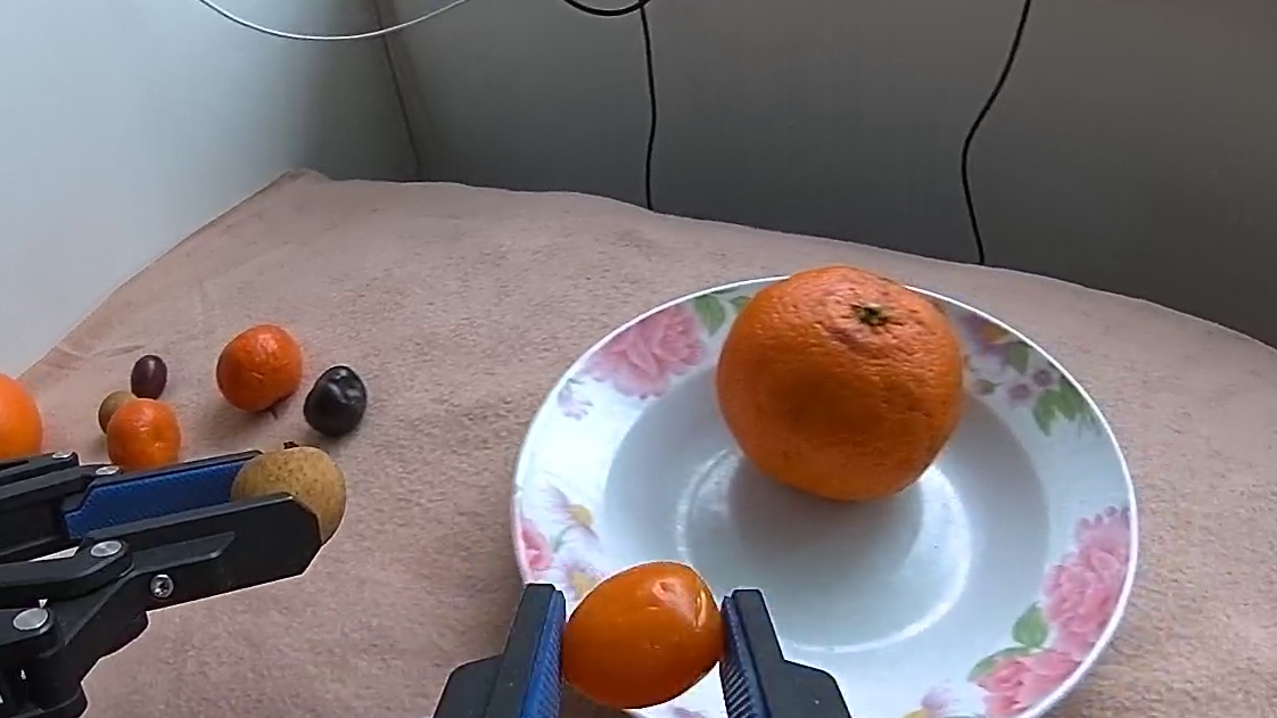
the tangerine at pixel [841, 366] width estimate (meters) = 0.069
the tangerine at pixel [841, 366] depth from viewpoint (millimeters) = 173
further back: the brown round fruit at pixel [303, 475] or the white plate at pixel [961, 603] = white plate
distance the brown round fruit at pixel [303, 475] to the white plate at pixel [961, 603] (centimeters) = 17.1
